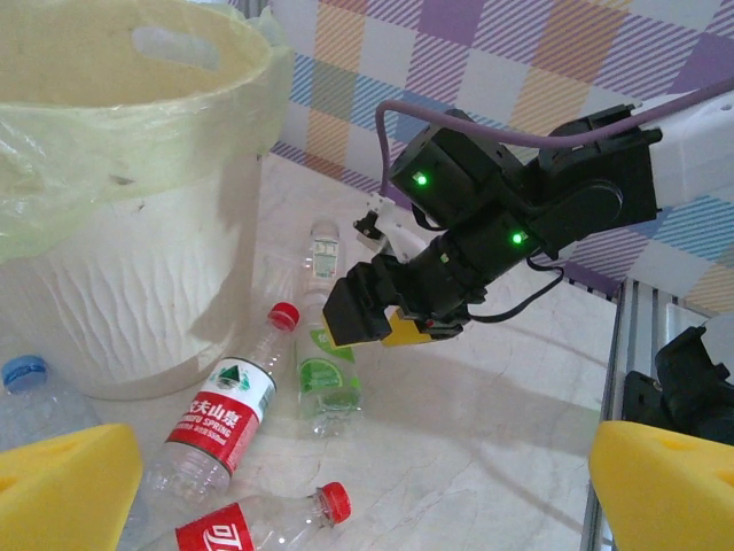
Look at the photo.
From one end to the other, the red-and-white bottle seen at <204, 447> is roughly twenty-one centimetres.
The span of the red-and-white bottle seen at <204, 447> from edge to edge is six centimetres.
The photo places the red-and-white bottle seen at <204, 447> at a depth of thirty-five centimetres.
